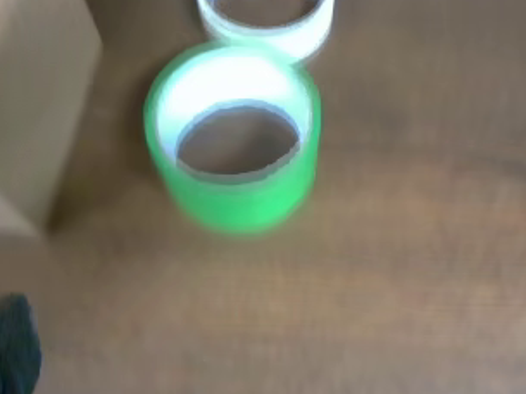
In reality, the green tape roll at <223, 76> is 8 cm wide.
